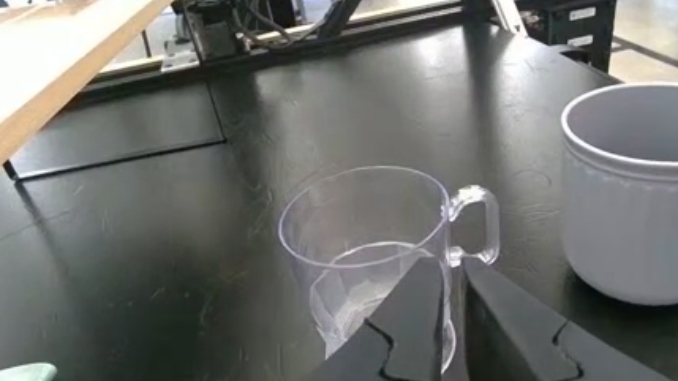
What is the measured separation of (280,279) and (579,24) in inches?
28.20

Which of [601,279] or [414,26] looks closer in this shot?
[601,279]

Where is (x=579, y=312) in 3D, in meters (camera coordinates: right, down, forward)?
(0.119, 0.061, 0.241)

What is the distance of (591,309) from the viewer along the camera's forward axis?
0.24 meters

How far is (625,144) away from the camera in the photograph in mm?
254

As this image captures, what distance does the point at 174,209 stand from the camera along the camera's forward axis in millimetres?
416

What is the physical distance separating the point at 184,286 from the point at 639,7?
11.922 feet

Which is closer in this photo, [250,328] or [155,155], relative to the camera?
[250,328]

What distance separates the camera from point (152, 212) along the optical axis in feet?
1.38

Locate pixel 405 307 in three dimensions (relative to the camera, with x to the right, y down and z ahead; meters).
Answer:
(0.010, 0.018, 0.079)

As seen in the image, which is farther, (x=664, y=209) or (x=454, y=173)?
(x=454, y=173)

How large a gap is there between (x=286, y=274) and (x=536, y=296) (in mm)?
146

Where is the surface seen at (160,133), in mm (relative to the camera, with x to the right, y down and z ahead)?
(-184, -59, 563)

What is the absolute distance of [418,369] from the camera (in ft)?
0.20

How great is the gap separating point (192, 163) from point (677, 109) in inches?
15.27

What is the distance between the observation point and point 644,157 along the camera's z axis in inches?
10.01

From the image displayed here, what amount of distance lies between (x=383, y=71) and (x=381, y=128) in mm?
158

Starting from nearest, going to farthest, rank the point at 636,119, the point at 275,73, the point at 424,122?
the point at 636,119 → the point at 424,122 → the point at 275,73

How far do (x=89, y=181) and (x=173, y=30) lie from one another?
1.425 ft

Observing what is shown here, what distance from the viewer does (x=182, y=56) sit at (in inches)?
29.40

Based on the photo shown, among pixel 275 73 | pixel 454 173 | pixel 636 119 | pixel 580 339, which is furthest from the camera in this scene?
pixel 275 73

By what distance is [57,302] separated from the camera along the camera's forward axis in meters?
0.34

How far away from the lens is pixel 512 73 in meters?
0.52
